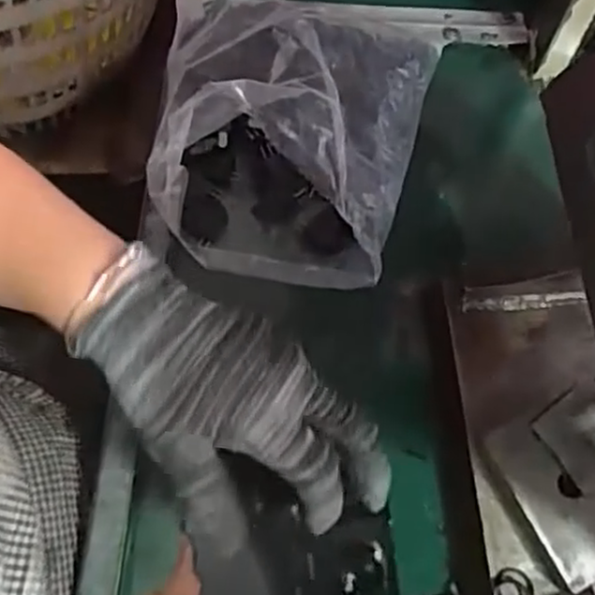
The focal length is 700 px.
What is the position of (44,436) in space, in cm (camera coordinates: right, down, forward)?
(-14.4, 7.5, 41.4)

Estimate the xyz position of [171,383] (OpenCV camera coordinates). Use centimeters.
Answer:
(-5.6, 3.6, 31.7)

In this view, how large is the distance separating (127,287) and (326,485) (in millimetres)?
126

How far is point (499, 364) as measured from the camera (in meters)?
0.411

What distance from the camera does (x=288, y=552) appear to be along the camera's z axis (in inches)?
15.24

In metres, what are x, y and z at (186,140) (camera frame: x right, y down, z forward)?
(-0.070, -0.102, 0.437)

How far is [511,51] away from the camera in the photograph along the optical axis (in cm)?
51.8

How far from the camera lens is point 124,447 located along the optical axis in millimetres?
407

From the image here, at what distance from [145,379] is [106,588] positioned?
0.417ft

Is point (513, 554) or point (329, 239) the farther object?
point (329, 239)

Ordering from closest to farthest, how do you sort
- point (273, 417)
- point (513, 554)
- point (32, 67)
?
point (273, 417) < point (513, 554) < point (32, 67)

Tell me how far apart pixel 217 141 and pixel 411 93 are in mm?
139

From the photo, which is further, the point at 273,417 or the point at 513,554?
the point at 513,554

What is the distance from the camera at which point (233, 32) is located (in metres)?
0.463

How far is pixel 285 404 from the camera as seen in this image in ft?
1.047

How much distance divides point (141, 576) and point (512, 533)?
0.189 metres

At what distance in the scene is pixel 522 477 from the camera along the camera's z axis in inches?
14.71

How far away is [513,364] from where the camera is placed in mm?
410

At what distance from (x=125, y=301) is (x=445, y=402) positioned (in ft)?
0.714

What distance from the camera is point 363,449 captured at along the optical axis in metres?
0.331

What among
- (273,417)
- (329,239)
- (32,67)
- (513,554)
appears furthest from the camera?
(32,67)

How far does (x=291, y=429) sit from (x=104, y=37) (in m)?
0.533

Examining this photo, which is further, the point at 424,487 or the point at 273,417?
the point at 424,487
